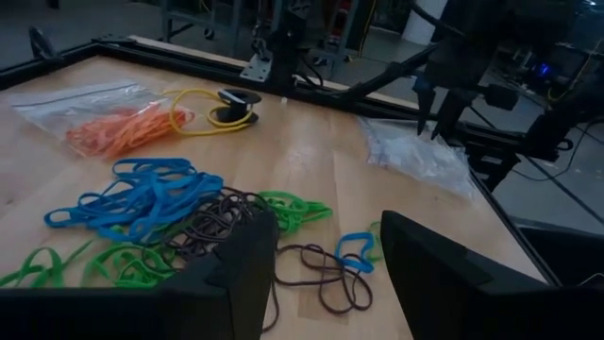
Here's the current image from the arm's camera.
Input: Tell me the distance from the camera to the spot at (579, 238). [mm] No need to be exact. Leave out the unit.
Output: 460
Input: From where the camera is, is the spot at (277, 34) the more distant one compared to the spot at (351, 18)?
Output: No.
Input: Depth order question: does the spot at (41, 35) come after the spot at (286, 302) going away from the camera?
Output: Yes.
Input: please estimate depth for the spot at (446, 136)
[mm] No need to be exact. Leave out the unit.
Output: 652
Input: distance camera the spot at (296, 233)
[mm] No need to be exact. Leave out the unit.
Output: 321
